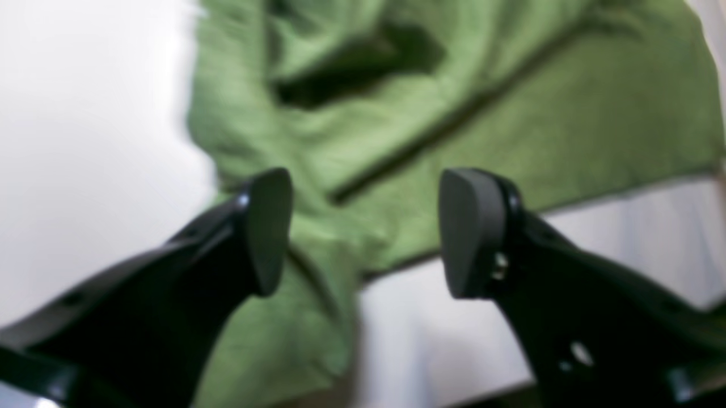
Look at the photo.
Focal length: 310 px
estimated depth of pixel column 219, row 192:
19.4 centimeters
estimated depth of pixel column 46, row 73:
18.4 centimeters
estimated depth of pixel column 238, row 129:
20.3 centimeters
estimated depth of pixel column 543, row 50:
25.5 centimeters
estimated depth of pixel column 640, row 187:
25.4 centimeters
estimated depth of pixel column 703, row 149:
27.0 centimeters
